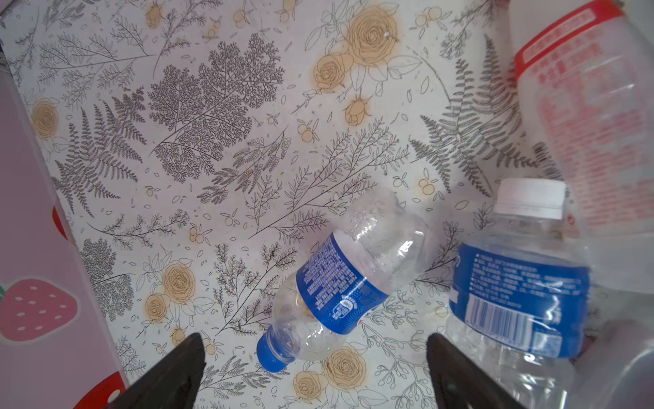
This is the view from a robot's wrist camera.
[request] Is the blue-labelled bottle at x=369, y=259 less than 4 cm from the gripper's fingertips?
[reply] No.
[request] Say whether the red-capped white bottle at x=584, y=57 is left of the gripper.
[reply] No.
[request] For alignment with the blue label at x=521, y=301, would you move the gripper left or right?
[reply] right
[request] For alignment with the red-capped white bottle at x=584, y=57, how much vertical motion in the tool frame does the gripper need? Report lengths in cm.
[reply] up by 10.3
